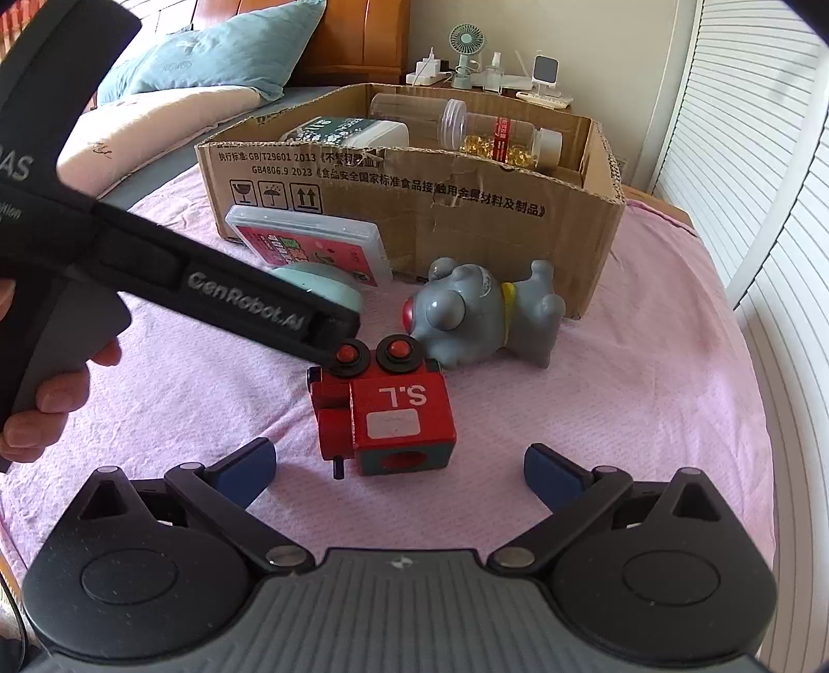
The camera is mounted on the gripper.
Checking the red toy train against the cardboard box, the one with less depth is the red toy train.
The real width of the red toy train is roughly five centimetres.
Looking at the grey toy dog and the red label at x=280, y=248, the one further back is the red label.
